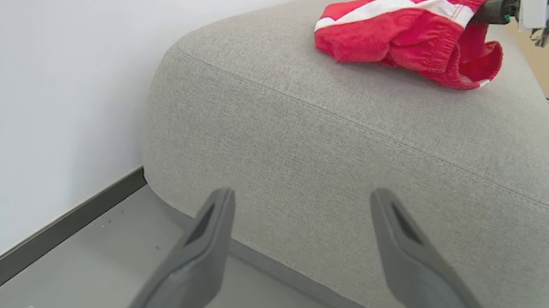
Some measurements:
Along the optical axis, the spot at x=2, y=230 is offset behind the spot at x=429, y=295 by 40 cm.
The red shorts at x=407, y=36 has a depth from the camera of 36 cm.
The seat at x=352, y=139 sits 35 cm from the camera.
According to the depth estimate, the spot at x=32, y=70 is 41 cm from the camera.
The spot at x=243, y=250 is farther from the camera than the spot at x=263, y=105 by 11 cm.
